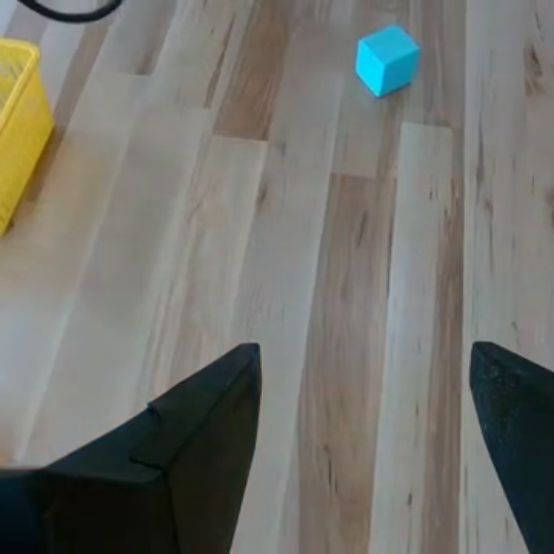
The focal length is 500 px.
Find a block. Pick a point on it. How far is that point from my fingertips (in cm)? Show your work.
Where the fingertips would meet: at (374, 369), depth ≈ 11.0 cm
Block: at (388, 56), depth ≈ 33.4 cm
Forward = object depth - fingertip depth = 33.4 - 11.0 = 22.4 cm
Right of the fingertips ≈ 3.1 cm
Down from the fingertips ≈ -17.1 cm
Total distance = sqrt(forward^2 + right^2 + down^2) = sqrt(22.4^2 + 3.1^2 + (-17.1)^2) = 28.4 cm
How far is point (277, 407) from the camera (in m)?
0.269
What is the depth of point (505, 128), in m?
0.352
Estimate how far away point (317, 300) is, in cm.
29.4
